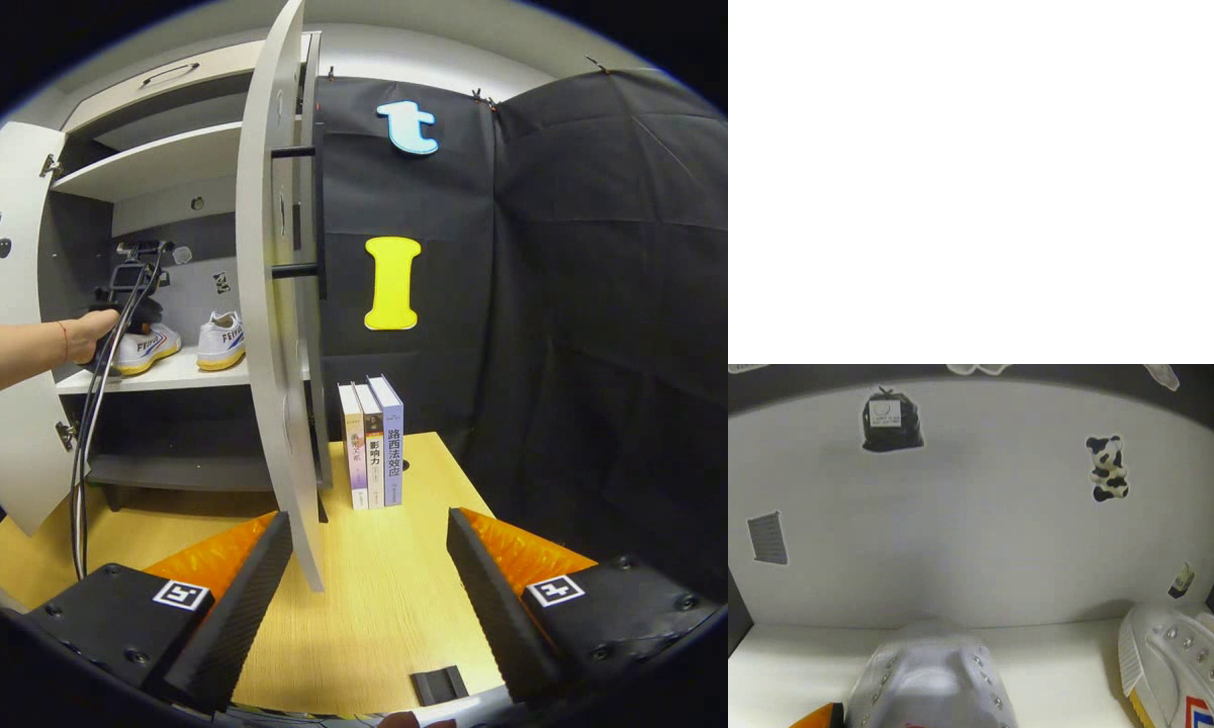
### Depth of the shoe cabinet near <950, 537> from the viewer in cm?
19.0

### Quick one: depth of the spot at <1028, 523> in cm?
19.0

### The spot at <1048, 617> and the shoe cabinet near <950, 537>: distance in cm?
11.7

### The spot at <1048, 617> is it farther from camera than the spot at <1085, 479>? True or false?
True.

